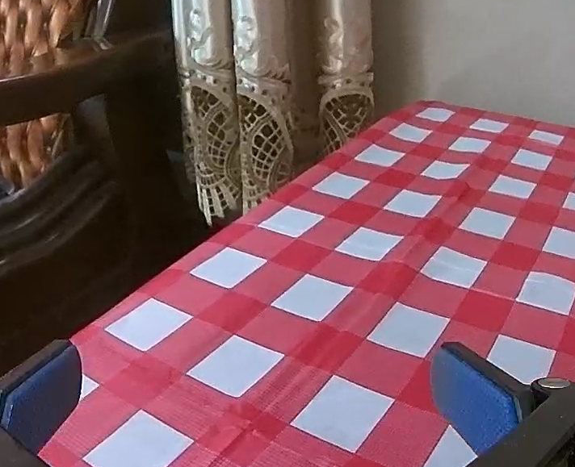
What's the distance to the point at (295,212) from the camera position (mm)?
About 398 millimeters

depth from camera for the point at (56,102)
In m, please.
About 0.558 meters

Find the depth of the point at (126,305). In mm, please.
About 311 millimeters

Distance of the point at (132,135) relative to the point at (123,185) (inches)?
About 2.4 inches

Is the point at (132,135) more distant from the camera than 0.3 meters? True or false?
True

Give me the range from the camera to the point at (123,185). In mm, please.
About 692 millimeters

